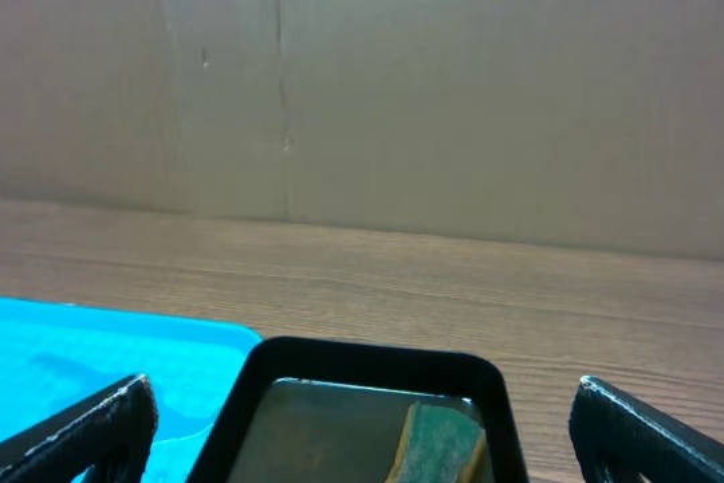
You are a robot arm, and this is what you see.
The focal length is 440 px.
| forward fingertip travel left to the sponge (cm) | 12.4 |
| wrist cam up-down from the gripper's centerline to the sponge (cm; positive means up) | -15.4 |
